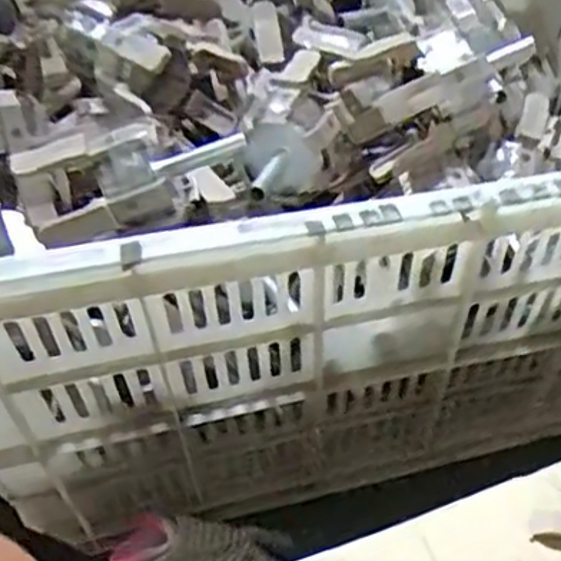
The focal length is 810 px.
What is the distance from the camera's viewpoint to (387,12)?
2.451 ft

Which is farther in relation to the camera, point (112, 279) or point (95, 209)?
point (95, 209)

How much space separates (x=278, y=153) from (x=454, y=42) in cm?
15.8

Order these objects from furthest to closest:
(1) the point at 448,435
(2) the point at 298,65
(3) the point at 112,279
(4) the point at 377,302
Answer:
1. (1) the point at 448,435
2. (2) the point at 298,65
3. (4) the point at 377,302
4. (3) the point at 112,279

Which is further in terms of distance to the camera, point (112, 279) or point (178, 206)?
point (178, 206)

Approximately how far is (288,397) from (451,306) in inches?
6.02

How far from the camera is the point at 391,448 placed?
0.779 meters

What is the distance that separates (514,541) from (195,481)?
0.356 meters

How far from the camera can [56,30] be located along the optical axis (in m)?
0.790

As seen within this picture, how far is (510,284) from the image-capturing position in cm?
61.5

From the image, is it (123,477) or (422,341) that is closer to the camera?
(422,341)

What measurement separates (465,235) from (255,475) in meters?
0.344

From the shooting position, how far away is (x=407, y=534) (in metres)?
0.476

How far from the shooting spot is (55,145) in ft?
2.023

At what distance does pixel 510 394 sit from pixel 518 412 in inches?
1.65

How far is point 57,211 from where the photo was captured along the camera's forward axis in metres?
0.649

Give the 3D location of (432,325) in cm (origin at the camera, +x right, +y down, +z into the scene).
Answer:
(12.0, 3.6, 62.6)

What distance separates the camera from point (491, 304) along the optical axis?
633 millimetres

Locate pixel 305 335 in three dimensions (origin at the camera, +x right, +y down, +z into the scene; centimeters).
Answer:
(2.0, 4.3, 61.5)

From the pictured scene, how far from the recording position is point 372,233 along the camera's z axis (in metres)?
0.512

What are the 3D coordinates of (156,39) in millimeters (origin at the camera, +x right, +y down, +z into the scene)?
(-93, -187, 692)

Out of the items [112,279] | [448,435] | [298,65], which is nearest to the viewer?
[112,279]

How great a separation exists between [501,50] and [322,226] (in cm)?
26.5
